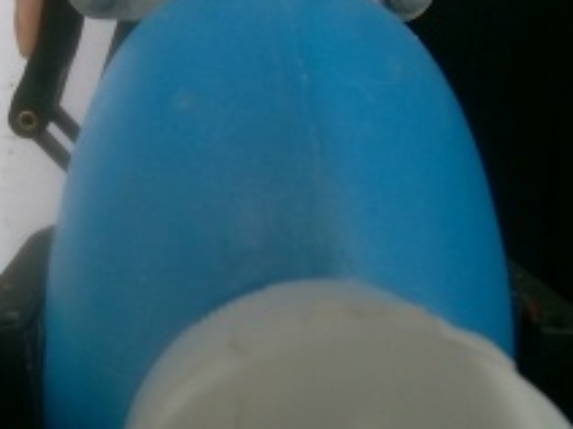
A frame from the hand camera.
What distance is point x=120, y=346 from the camera at in metres?
approximately 0.074 m
Guess how far point x=533, y=147 is from the lens. I need it in metres.
approximately 0.463 m
From the camera, how far is point x=6, y=213 in metres?
approximately 0.353 m
Point x=175, y=259 and point x=42, y=77: which is further from the camera?
point x=42, y=77
How far into the scene is point x=82, y=381, counting from the camera in metres?
approximately 0.076 m
